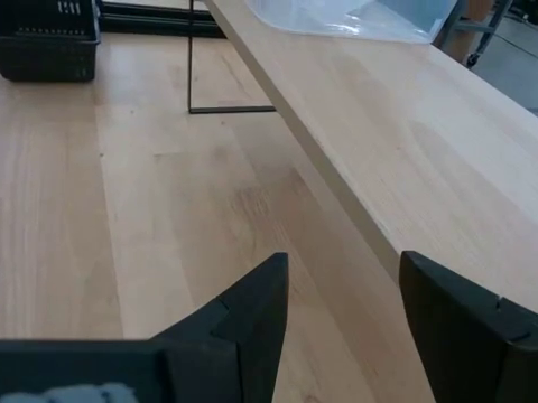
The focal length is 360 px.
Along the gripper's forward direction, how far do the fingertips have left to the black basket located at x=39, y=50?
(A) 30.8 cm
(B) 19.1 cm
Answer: (A) 30.8 cm
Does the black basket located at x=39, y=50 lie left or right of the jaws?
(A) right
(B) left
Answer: (B) left
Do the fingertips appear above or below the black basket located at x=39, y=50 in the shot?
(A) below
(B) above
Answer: (A) below
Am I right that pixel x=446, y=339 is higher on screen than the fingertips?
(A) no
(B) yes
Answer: (A) no
